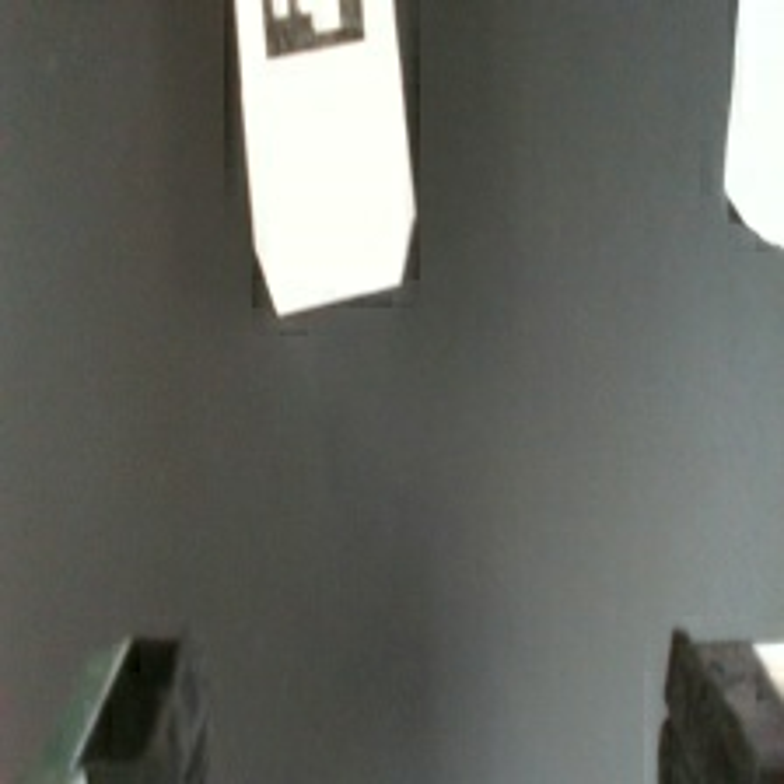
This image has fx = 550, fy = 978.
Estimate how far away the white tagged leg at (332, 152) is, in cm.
10.4
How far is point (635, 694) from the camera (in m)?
0.13
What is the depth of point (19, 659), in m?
0.12
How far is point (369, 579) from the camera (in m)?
0.13
